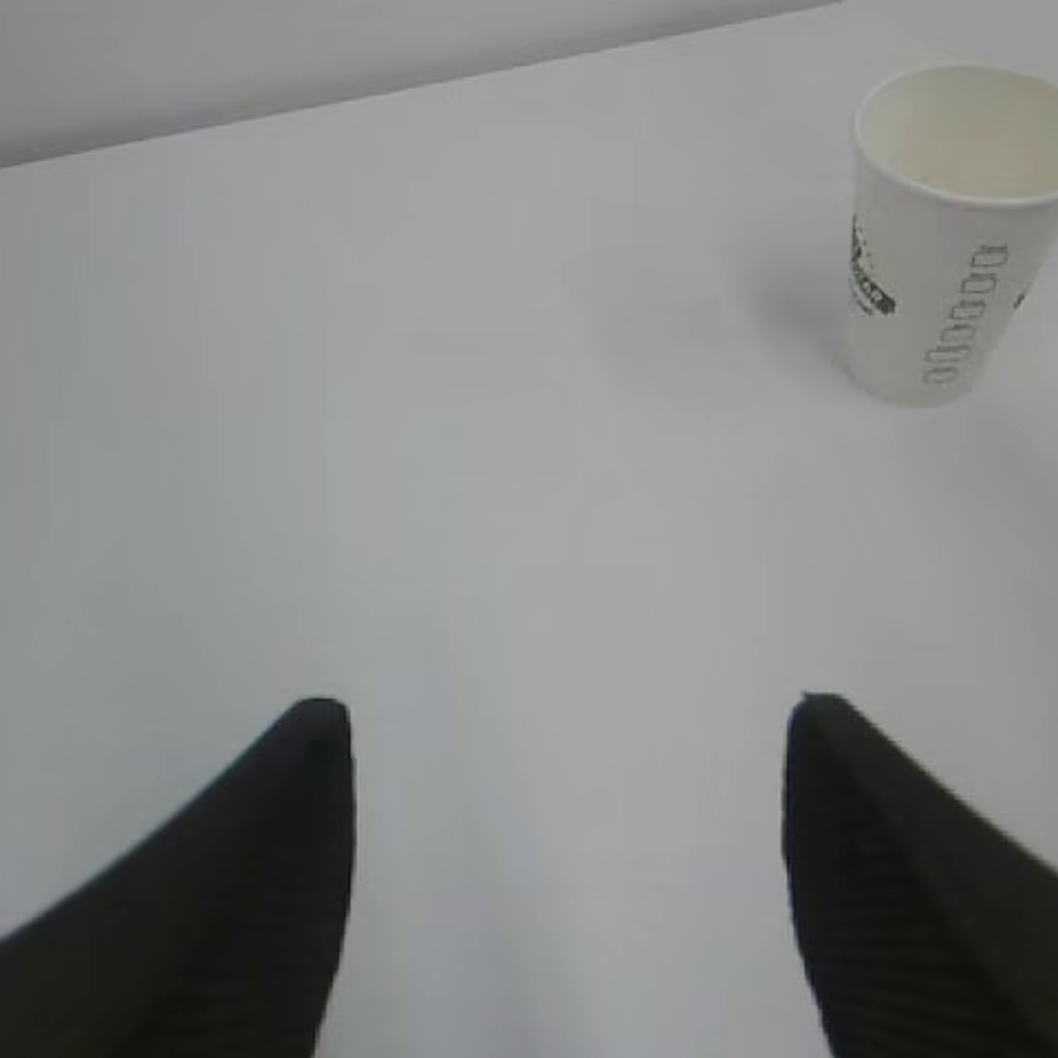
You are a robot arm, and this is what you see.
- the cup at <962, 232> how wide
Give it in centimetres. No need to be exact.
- 8 centimetres
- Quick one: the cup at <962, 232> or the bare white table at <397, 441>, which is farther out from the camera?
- the bare white table
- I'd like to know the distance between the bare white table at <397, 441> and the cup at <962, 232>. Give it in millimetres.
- 238 millimetres
